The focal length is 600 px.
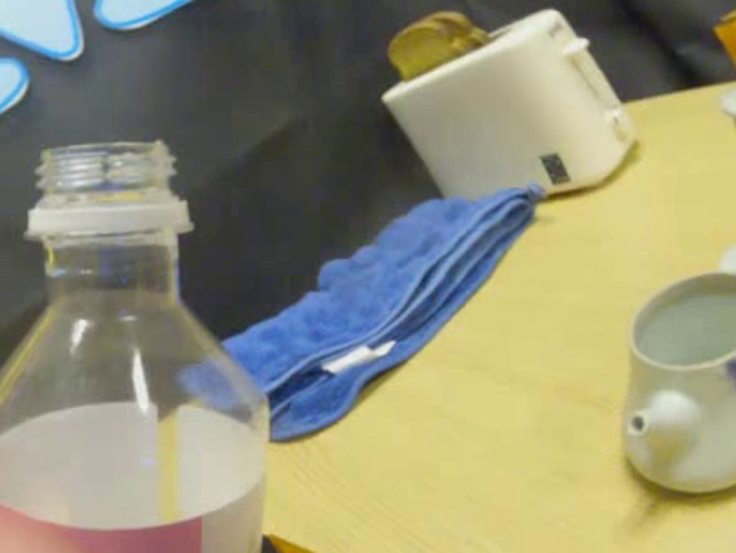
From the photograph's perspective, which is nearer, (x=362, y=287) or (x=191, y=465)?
(x=191, y=465)

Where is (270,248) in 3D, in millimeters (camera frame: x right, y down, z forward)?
(-101, -32, 604)

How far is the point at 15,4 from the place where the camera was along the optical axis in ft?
1.50

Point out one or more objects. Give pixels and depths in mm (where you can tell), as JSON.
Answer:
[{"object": "tabletop", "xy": [557, 493], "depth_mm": 256}, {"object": "clear water bottle", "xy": [125, 493]}, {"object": "small white teapot", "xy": [711, 373]}, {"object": "folded blue towel", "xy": [380, 309], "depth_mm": 504}, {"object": "white toaster", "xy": [509, 107], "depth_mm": 538}]

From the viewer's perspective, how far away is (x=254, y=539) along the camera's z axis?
0.11m

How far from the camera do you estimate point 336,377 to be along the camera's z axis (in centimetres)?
44.1

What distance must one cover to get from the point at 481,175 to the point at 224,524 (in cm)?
57.2

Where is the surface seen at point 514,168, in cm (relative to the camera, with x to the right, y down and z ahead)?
(15.8, -12.1, 58.5)

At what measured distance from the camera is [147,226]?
0.10 meters

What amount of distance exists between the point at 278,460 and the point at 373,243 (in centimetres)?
33.5

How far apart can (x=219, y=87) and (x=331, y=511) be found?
0.47 metres

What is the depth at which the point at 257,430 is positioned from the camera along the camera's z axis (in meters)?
0.11

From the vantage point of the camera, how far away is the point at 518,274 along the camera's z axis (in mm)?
506

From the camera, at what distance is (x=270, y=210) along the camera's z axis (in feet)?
1.98

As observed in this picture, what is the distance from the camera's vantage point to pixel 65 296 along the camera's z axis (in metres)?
0.10

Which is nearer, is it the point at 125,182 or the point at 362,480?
the point at 125,182

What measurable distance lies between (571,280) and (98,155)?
1.371ft

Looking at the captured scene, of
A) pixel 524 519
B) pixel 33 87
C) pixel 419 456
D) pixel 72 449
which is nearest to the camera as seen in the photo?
pixel 72 449
